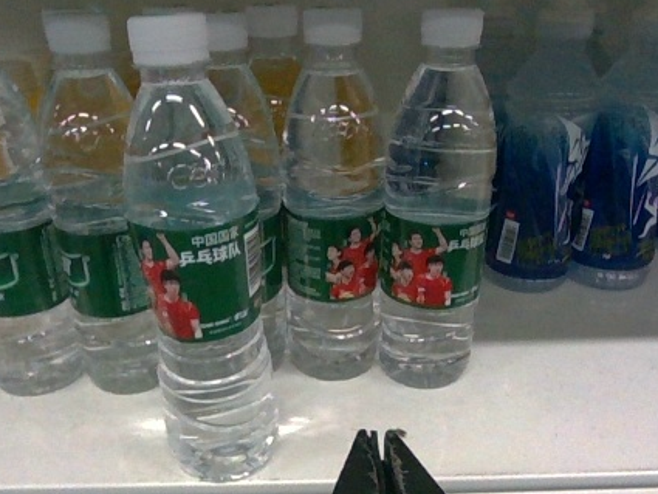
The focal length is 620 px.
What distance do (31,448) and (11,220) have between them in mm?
132

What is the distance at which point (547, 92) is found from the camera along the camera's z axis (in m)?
0.48

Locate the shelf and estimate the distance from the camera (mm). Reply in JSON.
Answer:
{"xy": [551, 408], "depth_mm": 387}

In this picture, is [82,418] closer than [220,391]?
No

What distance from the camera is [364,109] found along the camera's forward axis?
35.6 centimetres

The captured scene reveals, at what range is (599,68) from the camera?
0.49 m

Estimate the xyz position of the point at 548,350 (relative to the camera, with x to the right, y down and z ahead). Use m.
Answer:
(0.159, 0.076, 0.446)

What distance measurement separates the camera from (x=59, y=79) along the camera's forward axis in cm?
33.9

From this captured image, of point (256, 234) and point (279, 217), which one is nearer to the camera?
point (256, 234)

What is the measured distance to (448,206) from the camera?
354 millimetres

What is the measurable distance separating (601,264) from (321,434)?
30.3 cm

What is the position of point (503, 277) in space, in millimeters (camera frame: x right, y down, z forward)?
(149, 27, 534)

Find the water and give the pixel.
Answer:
(198, 257)

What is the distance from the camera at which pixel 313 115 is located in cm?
35.3

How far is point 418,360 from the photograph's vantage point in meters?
0.40

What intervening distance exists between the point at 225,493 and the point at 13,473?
120 mm

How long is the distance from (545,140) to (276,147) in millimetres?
228

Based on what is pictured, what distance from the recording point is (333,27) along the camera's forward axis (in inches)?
13.55

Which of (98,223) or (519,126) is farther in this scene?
(519,126)
